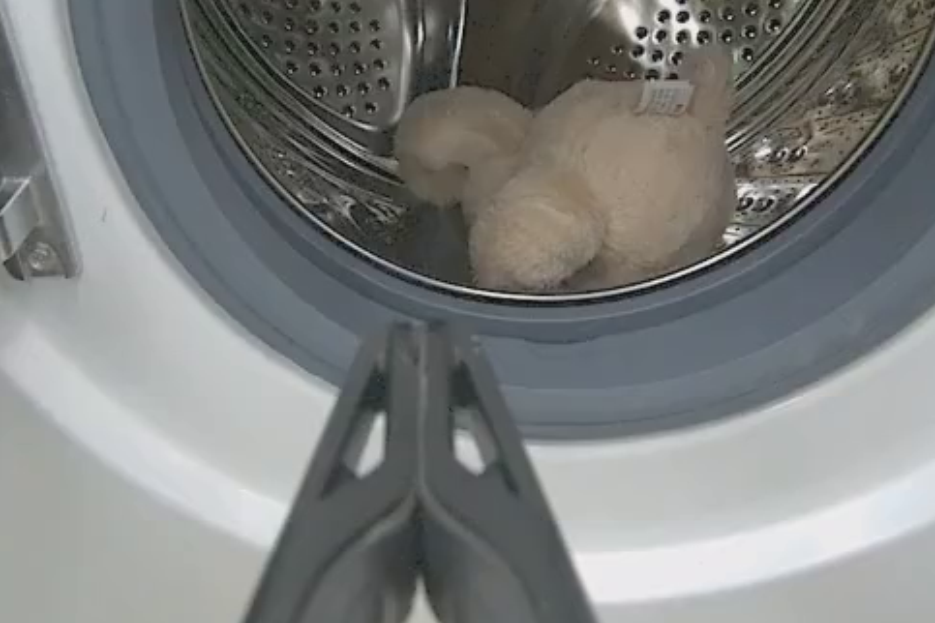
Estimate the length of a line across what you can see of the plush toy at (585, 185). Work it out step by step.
Physical span ≈ 15.7 cm
Edge pixels: (467, 215), (726, 150)
Span in pixels = √((726 - 467)² + (215 - 150)²) = 267 px
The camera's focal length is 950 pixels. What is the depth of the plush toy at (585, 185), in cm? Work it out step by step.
Distance = focal length × physical span / span in pixels = 950 × 15.7 / 267 = 55.9 cm
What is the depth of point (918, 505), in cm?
39.8
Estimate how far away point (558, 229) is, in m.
0.517
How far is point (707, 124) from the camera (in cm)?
55.2
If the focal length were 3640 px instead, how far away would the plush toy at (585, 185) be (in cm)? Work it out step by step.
Distance = focal length × physical span / span in pixels = 3640 × 15.7 / 267 = 214.0 cm
